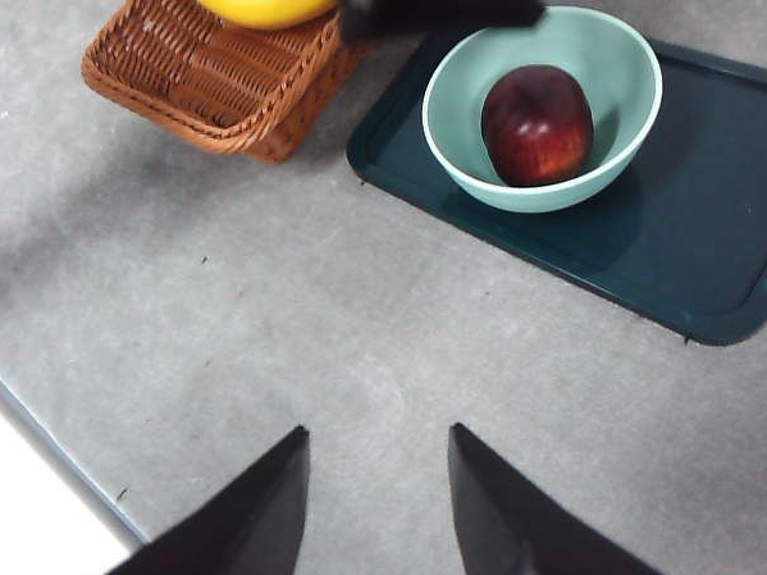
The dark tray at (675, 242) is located 10 inches from the end effector's fingertips.
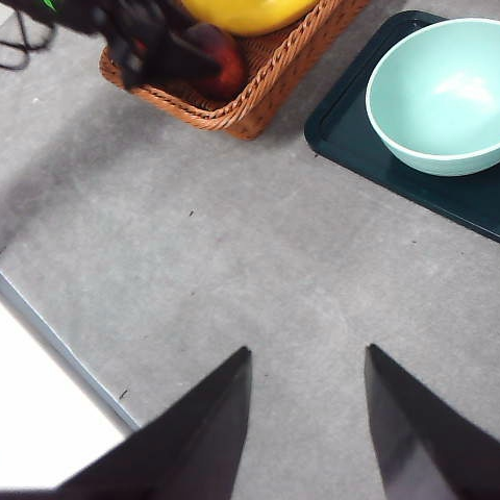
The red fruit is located 14 inches from the end effector's fingertips.
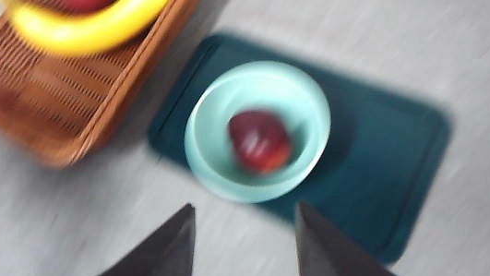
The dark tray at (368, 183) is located 11 inches from the end effector's fingertips.
